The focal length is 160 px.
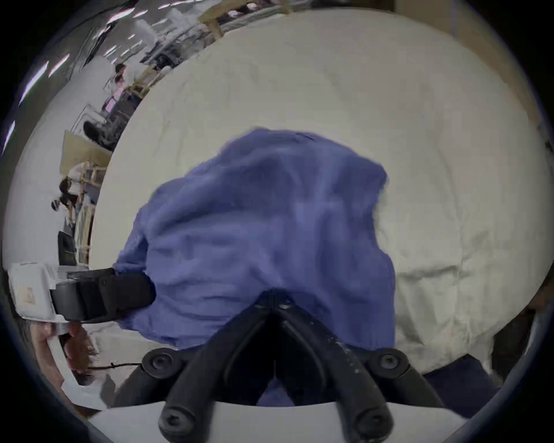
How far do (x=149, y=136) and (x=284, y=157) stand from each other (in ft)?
1.291

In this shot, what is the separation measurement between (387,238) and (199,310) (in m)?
0.154

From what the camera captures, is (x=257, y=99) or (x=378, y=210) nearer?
(x=378, y=210)

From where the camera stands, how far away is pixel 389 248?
0.097m

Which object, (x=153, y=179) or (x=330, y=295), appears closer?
(x=330, y=295)

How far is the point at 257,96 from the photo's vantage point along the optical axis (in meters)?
0.172

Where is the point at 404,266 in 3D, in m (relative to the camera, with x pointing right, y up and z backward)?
(0.090, -0.032, -0.091)

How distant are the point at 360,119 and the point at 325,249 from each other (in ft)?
0.407

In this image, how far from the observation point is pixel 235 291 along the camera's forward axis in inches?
4.24

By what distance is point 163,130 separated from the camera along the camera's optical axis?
25.3cm

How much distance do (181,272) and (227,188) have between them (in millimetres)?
81

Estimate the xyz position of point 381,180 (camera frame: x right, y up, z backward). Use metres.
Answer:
(0.078, 0.031, -0.104)

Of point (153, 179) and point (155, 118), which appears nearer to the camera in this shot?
point (153, 179)

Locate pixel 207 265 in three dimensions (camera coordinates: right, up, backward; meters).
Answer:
(-0.054, -0.033, -0.116)

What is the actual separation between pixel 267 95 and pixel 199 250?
194mm

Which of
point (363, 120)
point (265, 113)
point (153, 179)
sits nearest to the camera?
point (363, 120)

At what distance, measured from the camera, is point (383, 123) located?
11.3 centimetres

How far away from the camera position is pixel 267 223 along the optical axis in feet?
0.371

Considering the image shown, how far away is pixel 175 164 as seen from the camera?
0.650 ft

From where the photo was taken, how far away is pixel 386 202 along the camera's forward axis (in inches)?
4.08

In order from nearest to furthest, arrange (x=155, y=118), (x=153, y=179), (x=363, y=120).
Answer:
1. (x=363, y=120)
2. (x=153, y=179)
3. (x=155, y=118)

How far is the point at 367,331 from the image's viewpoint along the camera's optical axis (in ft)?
0.272

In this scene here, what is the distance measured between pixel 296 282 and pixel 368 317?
0.184 ft
